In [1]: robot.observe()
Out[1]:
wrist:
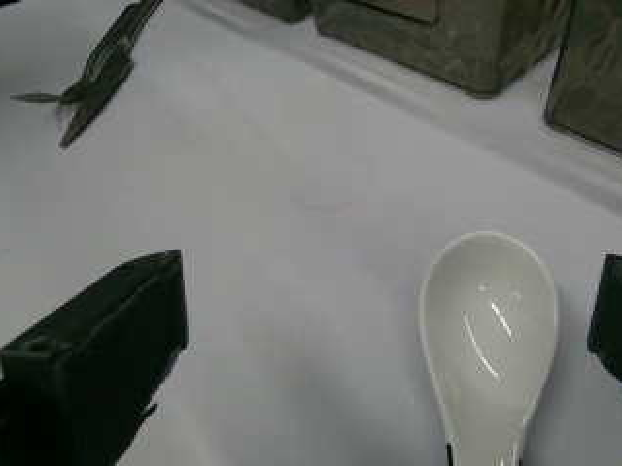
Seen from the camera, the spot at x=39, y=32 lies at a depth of 40.9 cm.
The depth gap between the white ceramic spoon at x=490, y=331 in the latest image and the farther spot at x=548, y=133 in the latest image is 5.6 cm.
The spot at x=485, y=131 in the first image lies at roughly 20.2 cm from the camera.
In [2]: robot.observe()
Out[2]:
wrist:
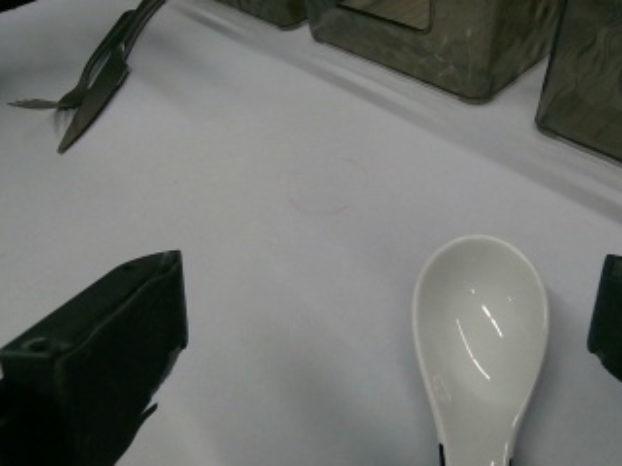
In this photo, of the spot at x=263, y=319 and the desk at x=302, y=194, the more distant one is the desk at x=302, y=194.
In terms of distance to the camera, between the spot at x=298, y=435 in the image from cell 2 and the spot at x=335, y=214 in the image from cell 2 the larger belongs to the spot at x=335, y=214 in the image from cell 2.
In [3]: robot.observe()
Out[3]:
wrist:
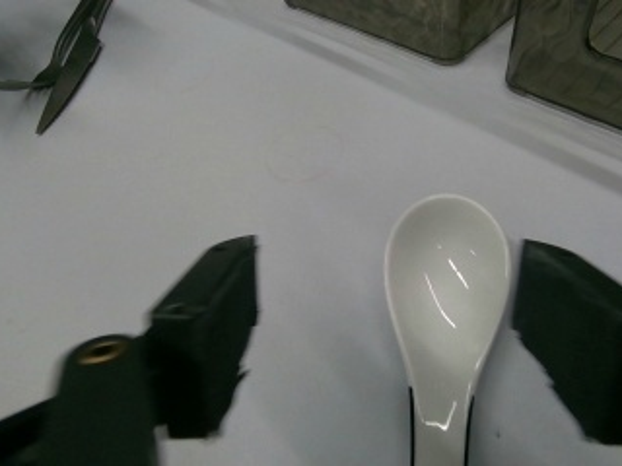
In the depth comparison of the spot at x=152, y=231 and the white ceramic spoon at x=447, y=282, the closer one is the white ceramic spoon at x=447, y=282.
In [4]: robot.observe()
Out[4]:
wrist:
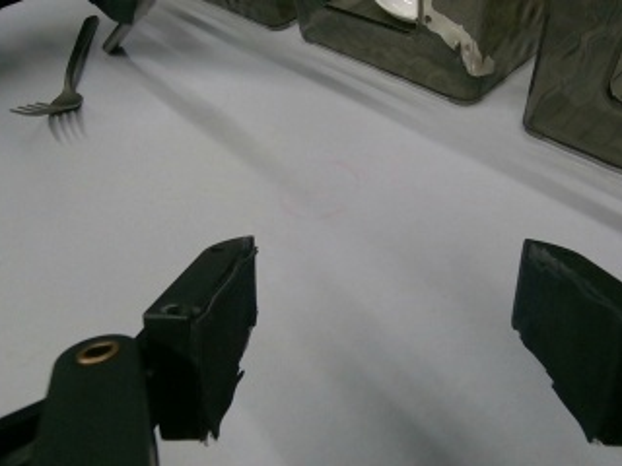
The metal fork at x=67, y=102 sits 31.0 cm from the camera.
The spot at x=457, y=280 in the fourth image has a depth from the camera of 16.1 cm.
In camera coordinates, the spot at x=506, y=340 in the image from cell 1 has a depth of 13.3 cm.
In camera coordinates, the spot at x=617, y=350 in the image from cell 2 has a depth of 7.7 cm.
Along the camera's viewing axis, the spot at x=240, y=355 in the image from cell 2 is 15.7 cm out.
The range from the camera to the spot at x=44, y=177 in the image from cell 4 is 26.4 cm.
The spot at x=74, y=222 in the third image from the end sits 22.7 cm from the camera.
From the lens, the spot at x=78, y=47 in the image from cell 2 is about 37.8 cm away.
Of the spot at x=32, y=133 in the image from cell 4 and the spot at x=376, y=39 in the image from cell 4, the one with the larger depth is the spot at x=32, y=133 in the image from cell 4.
